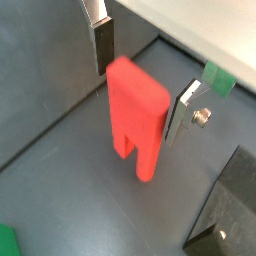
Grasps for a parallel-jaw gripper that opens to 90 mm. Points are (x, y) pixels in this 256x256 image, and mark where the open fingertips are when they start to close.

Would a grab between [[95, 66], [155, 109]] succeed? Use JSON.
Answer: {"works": false, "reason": "finger_hits_object"}

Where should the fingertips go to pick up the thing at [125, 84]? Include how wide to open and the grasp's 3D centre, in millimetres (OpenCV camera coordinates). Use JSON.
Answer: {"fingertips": [[100, 92], [177, 138]], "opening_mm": 89, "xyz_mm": [11, -12, 160]}

